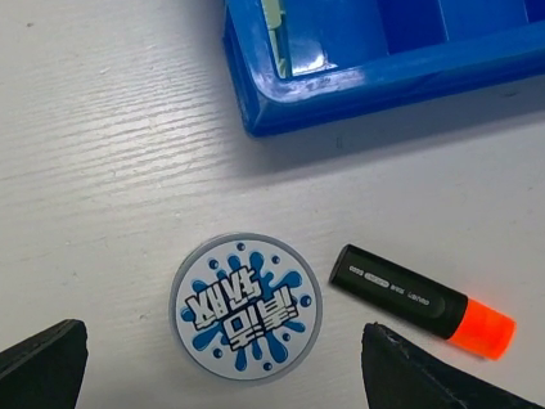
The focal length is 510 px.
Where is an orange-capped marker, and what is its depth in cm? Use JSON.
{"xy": [442, 310], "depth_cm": 27.1}
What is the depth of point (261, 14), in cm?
18.7
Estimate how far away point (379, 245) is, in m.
0.282
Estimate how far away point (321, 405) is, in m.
0.285
